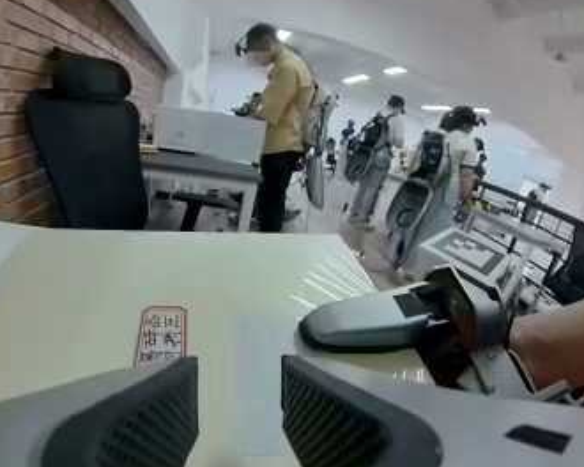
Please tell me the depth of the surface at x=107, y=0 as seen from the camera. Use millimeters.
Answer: approx. 752mm
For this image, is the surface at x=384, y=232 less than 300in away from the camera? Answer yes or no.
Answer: yes
